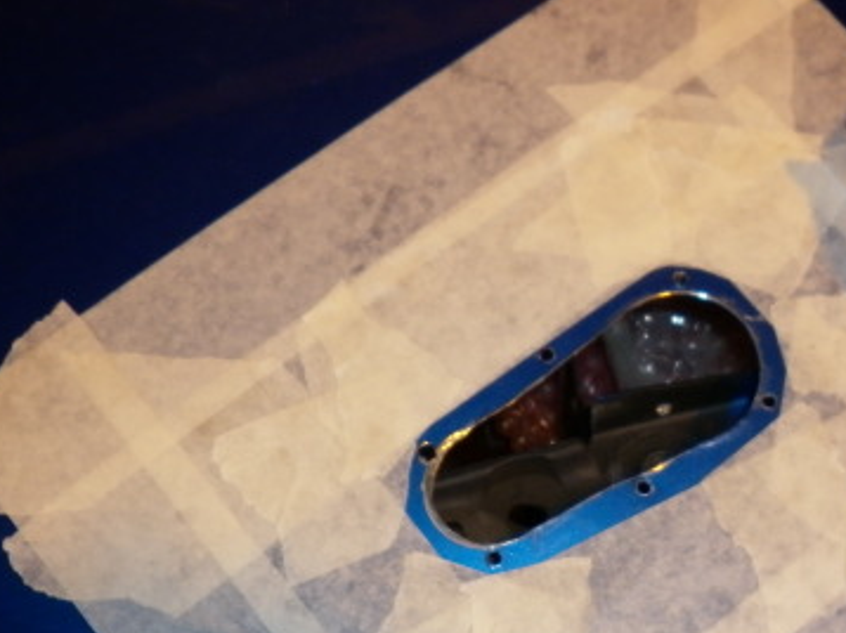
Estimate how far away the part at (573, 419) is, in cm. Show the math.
Opposite edges: (431, 547), (765, 316)
Actual size ≈ 11.6 cm
Size in pixels = √((765 - 431)² + (547 - 316)²) = 406 px
Focal length ≈ 1530 px
Distance from the camera = focal length × actual size / size in pixels = 1530 × 11.6 / 406 = 43.7 cm
